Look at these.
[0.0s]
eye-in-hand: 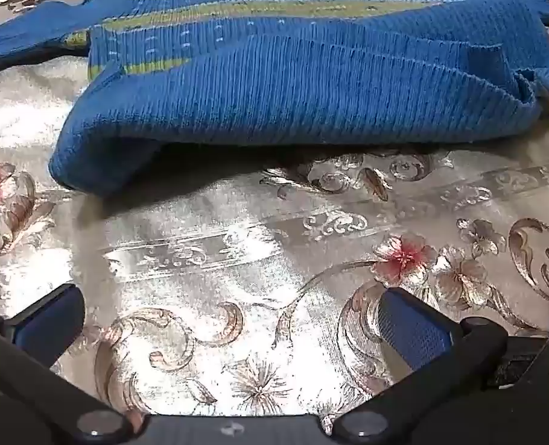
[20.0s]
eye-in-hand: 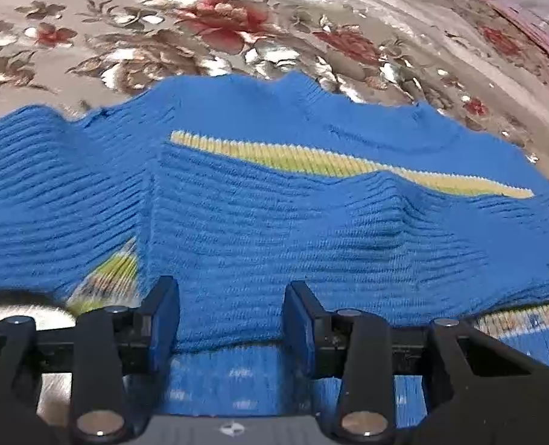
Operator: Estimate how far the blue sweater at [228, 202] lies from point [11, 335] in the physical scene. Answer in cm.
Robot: 12.0 cm
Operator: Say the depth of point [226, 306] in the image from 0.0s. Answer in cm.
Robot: 17.4 cm
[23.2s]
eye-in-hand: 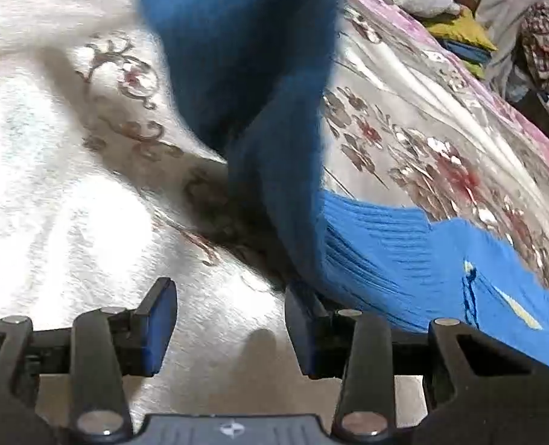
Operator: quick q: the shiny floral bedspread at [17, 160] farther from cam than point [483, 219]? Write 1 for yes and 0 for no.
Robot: 0
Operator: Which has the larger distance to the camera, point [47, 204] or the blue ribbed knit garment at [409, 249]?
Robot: The blue ribbed knit garment at [409, 249]
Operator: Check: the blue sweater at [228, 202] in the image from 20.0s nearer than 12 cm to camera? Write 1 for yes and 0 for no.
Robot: 0
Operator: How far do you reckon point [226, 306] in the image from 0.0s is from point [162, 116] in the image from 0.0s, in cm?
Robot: 8.6 cm
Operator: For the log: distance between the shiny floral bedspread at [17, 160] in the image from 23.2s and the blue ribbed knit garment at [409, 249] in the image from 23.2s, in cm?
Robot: 22.5 cm
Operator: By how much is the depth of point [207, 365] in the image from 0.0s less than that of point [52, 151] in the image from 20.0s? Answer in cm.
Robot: 3.0 cm
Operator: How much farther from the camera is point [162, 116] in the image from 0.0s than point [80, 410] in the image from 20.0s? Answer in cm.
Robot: 12.4 cm
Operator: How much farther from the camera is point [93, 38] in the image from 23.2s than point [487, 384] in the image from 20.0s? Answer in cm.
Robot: 17.0 cm
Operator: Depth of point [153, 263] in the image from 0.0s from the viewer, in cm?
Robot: 18.6 cm
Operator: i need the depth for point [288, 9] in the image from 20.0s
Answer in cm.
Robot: 42.8 cm
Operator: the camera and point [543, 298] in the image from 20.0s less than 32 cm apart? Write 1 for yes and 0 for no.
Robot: 1
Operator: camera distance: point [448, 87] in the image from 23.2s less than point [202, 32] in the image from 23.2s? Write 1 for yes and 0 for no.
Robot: 0
